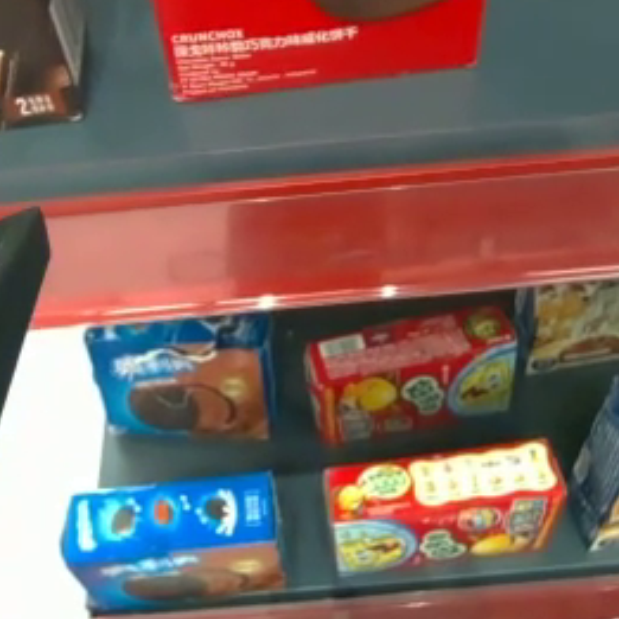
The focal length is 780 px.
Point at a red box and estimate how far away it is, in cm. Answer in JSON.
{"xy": [463, 503], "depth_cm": 50.9}
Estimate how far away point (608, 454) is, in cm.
50.1
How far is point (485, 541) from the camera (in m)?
0.539
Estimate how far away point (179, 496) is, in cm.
52.7
